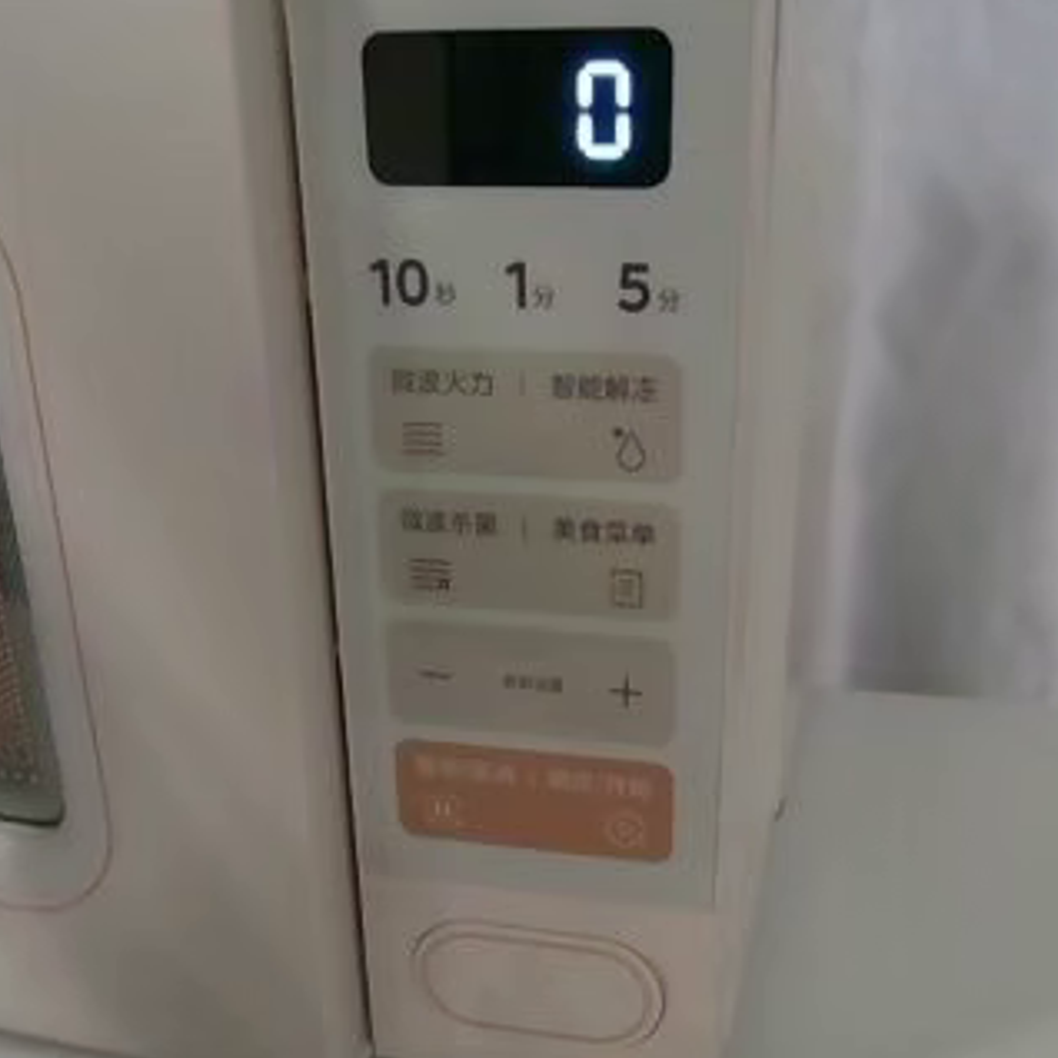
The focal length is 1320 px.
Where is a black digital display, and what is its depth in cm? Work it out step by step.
Pixel: (517, 108)
Edge pixels: (367, 108), (670, 108)
Span in the image = 670 - 367 = 303 px
True span: about 5.1 cm
Depth = focal length * true span / span in the image = 1320 * 5.1 / 303 = 22.2 cm
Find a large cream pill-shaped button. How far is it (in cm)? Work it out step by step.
Pixel: (540, 986)
Edge pixels: (416, 971), (664, 997)
Span in the image = sqrt((664 - 416)^2 + (997 - 971)^2) = 249 px
True span: about 5.6 cm
Depth = focal length * true span / span in the image = 1320 * 5.6 / 249 = 29.7 cm
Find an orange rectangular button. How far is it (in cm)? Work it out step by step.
Pixel: (530, 806)
Edge pixels: (396, 786), (674, 815)
Span in the image = sqrt((674 - 396)^2 + (815 - 786)^2) = 280 px
True span: about 5.9 cm
Depth = focal length * true span / span in the image = 1320 * 5.9 / 280 = 27.8 cm
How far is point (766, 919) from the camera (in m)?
0.387
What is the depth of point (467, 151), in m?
0.219
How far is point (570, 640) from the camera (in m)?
0.253
